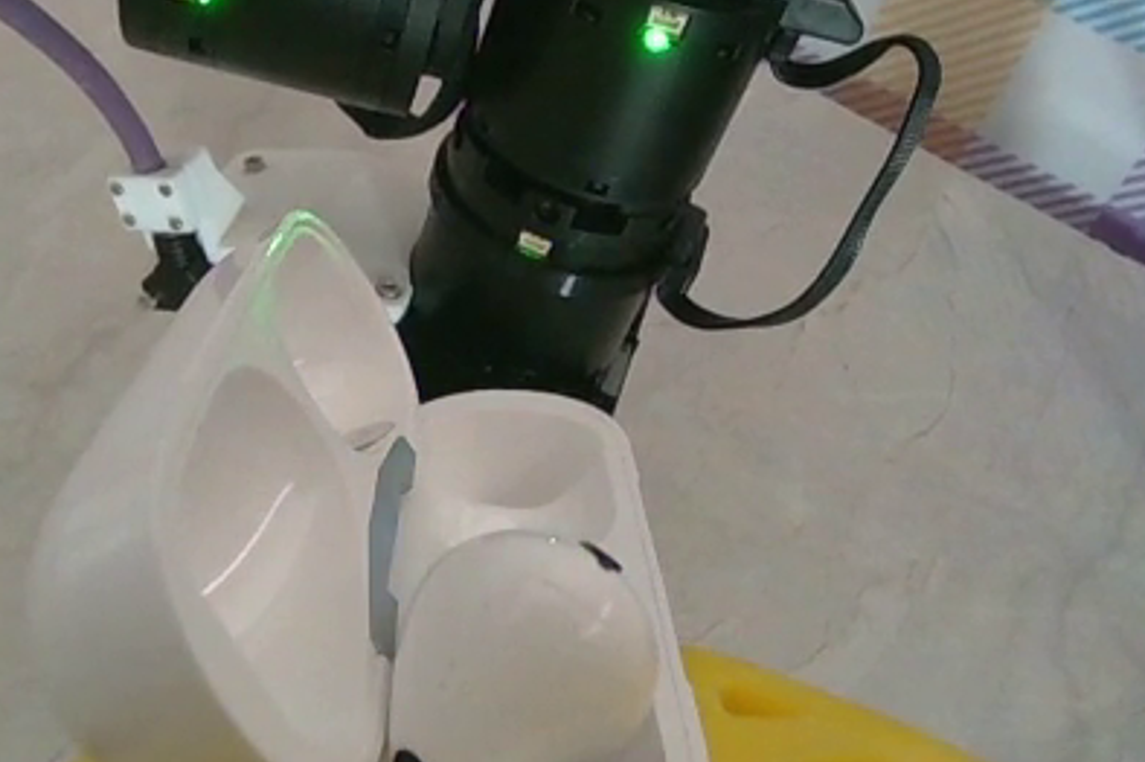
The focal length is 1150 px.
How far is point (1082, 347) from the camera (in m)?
0.536
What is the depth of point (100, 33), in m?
0.530
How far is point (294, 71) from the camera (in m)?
0.221
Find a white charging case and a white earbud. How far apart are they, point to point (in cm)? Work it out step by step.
White charging case: pixel (219, 554), depth ≈ 6.2 cm
White earbud: pixel (521, 676), depth ≈ 6.0 cm
Offset in the image plane ≈ 1.7 cm
Depth offset = 6.2 - 6.0 = 0.2 cm
Straight-line distance = sqrt(offset in the image plane^2 + depth offset^2) = sqrt(1.7^2 + 0.2^2) = 1.7 cm
